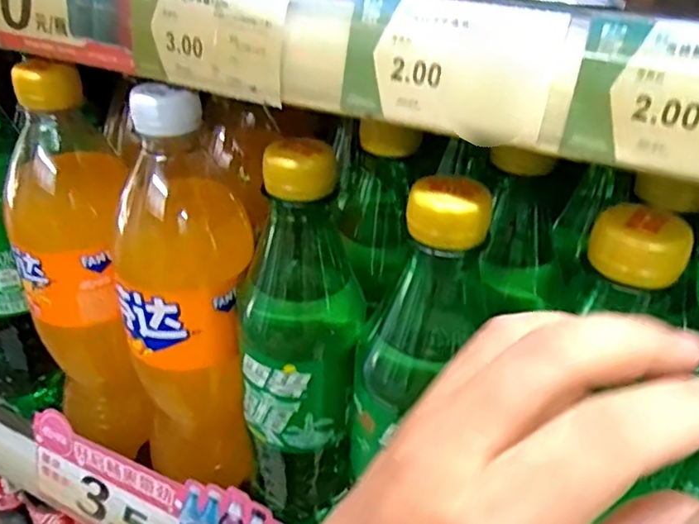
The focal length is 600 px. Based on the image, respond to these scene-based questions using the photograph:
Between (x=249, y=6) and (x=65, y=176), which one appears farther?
(x=65, y=176)

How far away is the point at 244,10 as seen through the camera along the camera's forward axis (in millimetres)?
216

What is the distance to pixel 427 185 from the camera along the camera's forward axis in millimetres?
215

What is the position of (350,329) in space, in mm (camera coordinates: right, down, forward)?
(0, 31, 275)

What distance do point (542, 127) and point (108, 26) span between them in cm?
18.1

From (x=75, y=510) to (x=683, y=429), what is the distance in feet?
1.277

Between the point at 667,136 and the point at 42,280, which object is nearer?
the point at 667,136

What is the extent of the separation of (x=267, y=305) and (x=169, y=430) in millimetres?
137

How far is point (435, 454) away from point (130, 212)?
0.625 ft

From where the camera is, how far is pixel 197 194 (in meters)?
0.284

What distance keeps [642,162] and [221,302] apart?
18.8cm

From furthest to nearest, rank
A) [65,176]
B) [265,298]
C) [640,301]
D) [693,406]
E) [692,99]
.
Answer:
[65,176]
[265,298]
[640,301]
[692,99]
[693,406]

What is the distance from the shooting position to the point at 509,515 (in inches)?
5.13

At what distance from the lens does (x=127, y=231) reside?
27.7 centimetres

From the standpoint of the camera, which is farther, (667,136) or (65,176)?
(65,176)

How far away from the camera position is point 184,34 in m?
0.230

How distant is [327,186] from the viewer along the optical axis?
241 millimetres

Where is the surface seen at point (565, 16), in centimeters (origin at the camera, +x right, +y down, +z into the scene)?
(6.6, -7.5, 18.5)

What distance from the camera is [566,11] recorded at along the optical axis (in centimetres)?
18.5

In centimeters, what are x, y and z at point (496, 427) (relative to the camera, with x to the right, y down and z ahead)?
(3.5, 4.0, 14.5)

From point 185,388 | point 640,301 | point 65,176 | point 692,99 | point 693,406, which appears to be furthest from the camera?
point 185,388

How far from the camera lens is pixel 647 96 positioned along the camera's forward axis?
0.176 metres

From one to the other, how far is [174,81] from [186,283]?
3.66 inches
